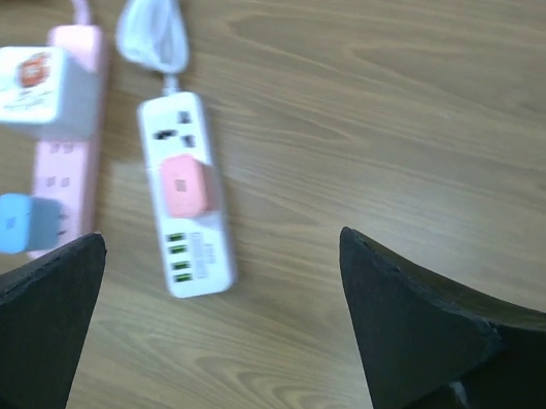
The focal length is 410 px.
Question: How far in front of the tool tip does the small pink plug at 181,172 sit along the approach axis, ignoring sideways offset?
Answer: 10.2 centimeters ahead.

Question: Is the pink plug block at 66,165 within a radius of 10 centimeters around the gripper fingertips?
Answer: No

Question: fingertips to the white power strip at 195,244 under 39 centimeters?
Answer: Yes

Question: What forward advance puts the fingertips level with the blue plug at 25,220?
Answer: It's 8.7 centimeters.

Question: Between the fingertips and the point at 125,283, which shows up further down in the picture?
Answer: In the picture, the point at 125,283 appears further down.

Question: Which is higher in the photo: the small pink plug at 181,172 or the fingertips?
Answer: The small pink plug at 181,172 is higher in the photo.

